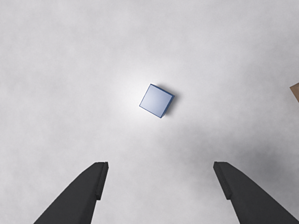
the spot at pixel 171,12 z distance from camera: 10.1 inches
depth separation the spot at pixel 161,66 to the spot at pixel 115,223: 1.7 inches
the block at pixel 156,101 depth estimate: 9.4 inches
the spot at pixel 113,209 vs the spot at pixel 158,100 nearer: the spot at pixel 158,100
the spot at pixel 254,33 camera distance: 9.3 inches
